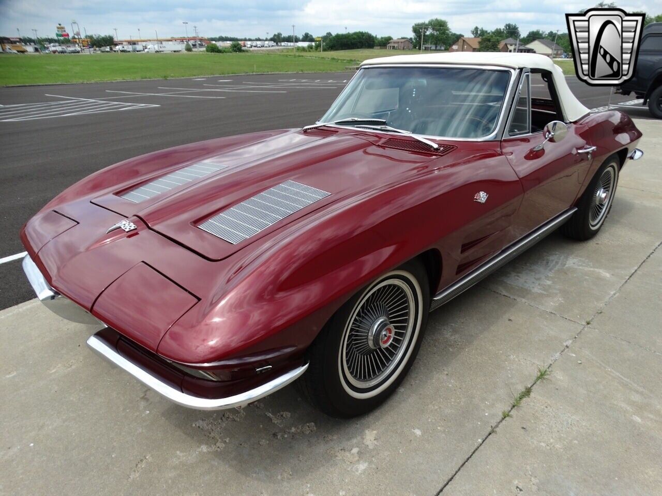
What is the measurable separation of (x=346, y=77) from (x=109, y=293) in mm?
26313

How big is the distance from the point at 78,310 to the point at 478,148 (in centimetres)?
218

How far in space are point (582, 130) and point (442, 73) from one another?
4.13 ft

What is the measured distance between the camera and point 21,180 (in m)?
5.88

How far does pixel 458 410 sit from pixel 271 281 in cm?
115

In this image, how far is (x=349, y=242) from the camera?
1.78 metres

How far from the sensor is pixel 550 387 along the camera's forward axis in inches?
90.2

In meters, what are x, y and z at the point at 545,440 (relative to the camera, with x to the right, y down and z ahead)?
(0.92, 0.83, 1.99)

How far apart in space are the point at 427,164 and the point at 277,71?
1236 inches

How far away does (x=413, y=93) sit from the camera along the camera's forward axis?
120 inches

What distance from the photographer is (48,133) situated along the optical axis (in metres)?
9.43

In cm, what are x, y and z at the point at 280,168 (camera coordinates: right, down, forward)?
(-27, -43, 250)

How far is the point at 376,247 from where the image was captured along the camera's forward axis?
6.07 feet

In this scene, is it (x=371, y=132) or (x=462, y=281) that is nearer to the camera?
(x=462, y=281)

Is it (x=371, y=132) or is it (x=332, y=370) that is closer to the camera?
(x=332, y=370)

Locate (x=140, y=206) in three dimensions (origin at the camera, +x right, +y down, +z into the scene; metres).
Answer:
(-0.93, -0.20, 2.27)

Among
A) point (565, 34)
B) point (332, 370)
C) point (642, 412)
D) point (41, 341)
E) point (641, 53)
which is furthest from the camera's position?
point (565, 34)

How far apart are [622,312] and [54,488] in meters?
3.17

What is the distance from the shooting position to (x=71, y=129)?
32.2 ft

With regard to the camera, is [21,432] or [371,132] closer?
[21,432]

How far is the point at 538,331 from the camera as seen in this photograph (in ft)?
8.96

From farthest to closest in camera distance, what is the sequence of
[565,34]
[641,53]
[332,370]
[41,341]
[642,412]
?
1. [565,34]
2. [641,53]
3. [41,341]
4. [642,412]
5. [332,370]

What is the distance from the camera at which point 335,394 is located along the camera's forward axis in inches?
74.7
